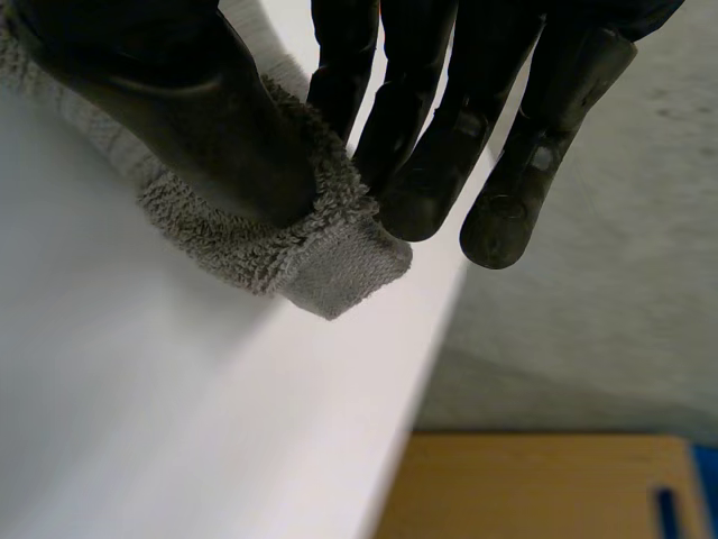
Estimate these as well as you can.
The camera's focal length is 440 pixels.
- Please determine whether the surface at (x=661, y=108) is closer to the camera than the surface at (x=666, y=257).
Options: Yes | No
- Yes
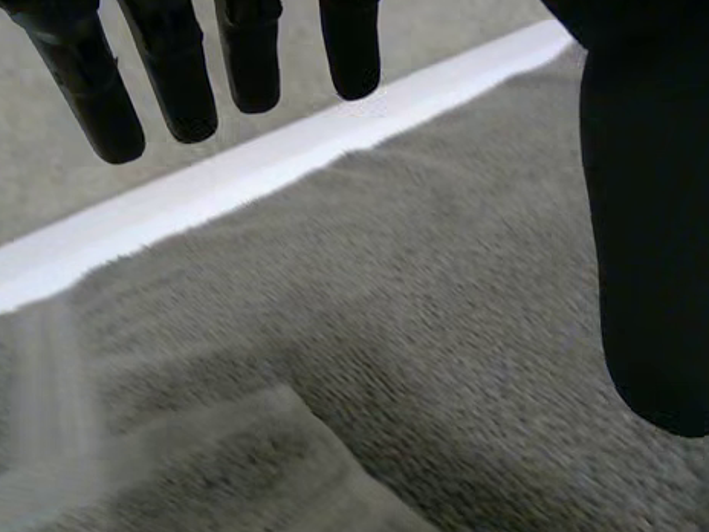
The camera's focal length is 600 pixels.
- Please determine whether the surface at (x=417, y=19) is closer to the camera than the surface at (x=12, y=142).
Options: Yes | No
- No
